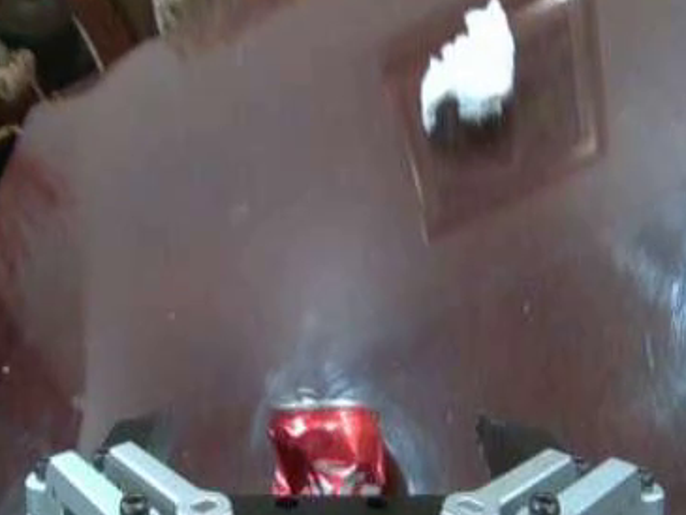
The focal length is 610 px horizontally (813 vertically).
estimated depth of the wrapper at <326, 446> (cm) = 25.0
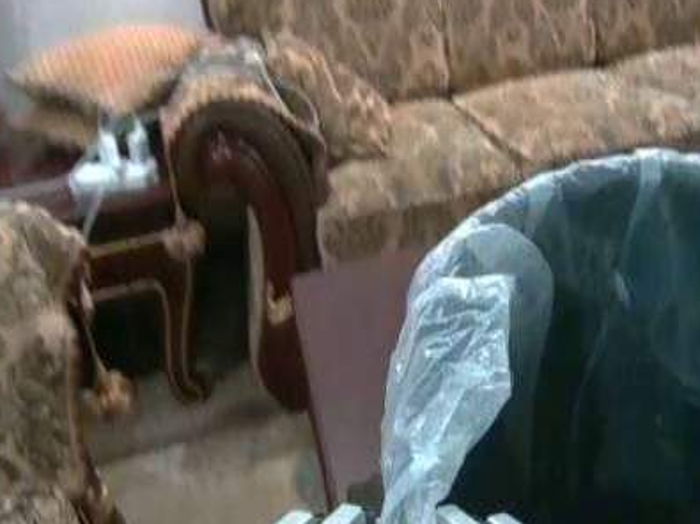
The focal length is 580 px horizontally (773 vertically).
estimated depth of the whitish plastic liner at <436, 390> (cm) = 18.7
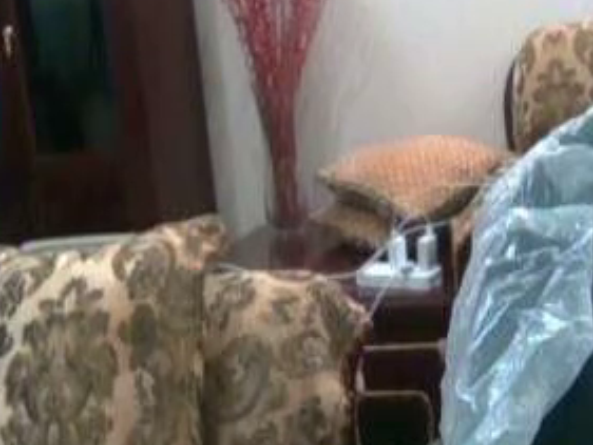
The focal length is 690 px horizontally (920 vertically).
estimated depth of the translucent liner at <515, 344> (cm) = 18.2
